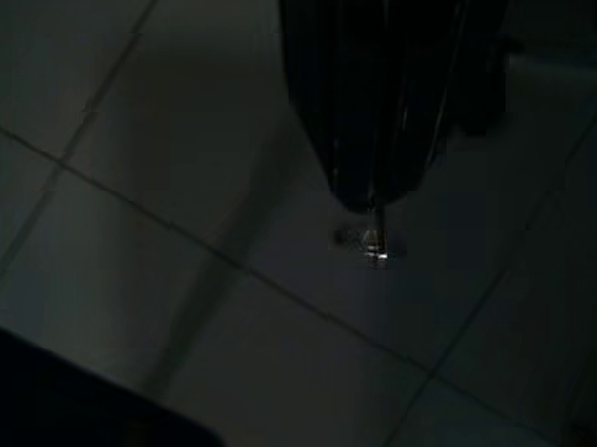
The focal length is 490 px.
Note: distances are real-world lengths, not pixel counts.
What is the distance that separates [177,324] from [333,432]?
0.30m

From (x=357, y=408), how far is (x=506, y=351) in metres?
0.26

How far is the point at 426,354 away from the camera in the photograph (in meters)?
0.74

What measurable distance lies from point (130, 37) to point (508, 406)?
786mm

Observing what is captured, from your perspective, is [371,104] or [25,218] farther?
[25,218]

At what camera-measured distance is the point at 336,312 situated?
718mm

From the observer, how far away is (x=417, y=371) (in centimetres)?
74.3

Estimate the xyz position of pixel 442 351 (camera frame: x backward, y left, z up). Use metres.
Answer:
(-0.742, -0.225, -0.201)

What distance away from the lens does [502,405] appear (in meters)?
0.76

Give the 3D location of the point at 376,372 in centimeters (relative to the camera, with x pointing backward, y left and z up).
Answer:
(-74.0, -12.2, -23.2)

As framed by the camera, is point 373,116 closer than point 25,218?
Yes

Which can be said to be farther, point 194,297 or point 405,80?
point 194,297

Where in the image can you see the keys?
(370, 241)

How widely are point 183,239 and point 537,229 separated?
1.749 feet

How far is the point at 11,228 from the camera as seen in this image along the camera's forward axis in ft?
2.25

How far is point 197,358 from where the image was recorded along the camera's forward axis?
0.72 metres

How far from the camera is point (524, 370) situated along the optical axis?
2.483ft

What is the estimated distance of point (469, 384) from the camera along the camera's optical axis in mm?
753
